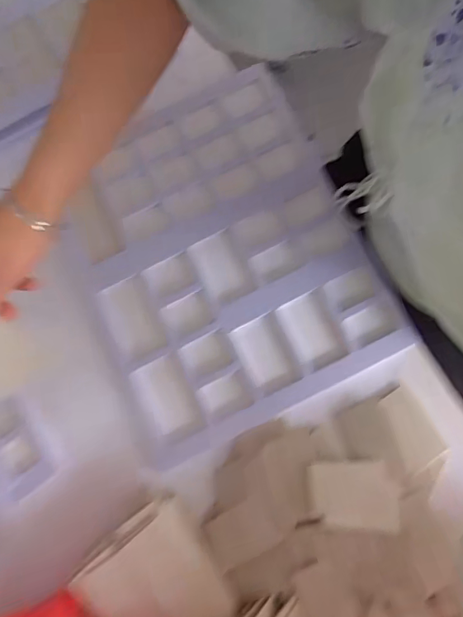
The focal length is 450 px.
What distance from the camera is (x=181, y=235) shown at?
579 millimetres

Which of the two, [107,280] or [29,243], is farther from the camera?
[107,280]

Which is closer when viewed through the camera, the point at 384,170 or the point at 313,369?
the point at 384,170

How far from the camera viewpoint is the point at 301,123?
1.869ft

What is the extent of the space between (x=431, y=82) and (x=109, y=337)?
44.0 centimetres

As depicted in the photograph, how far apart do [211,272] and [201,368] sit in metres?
0.120

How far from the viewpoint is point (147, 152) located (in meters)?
0.601

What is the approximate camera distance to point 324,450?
526mm

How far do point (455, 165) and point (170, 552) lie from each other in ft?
1.611

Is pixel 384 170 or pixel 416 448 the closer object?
pixel 384 170

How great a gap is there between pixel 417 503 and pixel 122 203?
50.8 cm

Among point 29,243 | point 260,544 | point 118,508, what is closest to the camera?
point 29,243

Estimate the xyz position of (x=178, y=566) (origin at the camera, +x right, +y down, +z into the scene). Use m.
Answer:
(-0.058, 0.285, 0.518)

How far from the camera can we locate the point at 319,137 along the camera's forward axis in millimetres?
562

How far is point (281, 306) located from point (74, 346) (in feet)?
0.839

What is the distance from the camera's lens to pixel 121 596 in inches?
19.69

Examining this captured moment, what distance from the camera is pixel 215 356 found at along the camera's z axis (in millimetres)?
559

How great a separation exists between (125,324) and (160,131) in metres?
0.267

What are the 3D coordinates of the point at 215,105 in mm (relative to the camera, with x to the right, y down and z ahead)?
(-23, -280, 599)

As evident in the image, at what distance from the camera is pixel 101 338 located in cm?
56.0

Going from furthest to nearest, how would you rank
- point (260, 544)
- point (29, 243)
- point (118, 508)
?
1. point (118, 508)
2. point (260, 544)
3. point (29, 243)

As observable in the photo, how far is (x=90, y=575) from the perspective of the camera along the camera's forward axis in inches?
19.93

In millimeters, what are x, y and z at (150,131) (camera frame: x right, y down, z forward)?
(-111, -242, 602)
